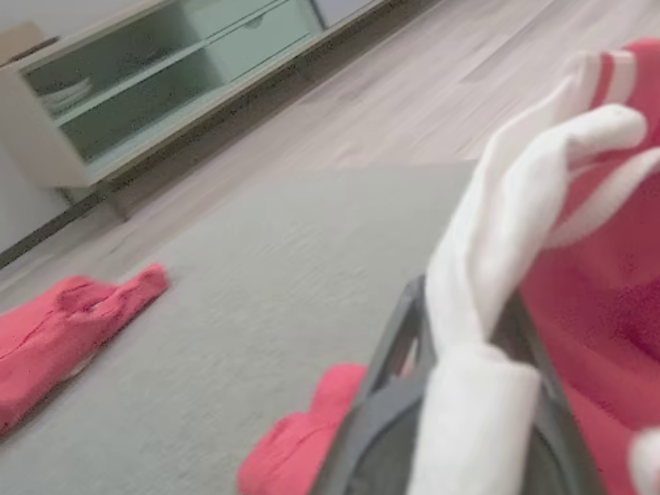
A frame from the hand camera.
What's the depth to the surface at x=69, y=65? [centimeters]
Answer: Somewhere near 201.9 cm.
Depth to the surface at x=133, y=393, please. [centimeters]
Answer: That's 37.7 cm.
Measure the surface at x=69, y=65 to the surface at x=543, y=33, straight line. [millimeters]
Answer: Somewhere around 1381 mm.
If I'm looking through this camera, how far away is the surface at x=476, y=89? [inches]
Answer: 66.6 in, roughly.
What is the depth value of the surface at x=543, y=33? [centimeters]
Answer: Depth: 182.9 cm.
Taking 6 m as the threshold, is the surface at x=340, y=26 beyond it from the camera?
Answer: no
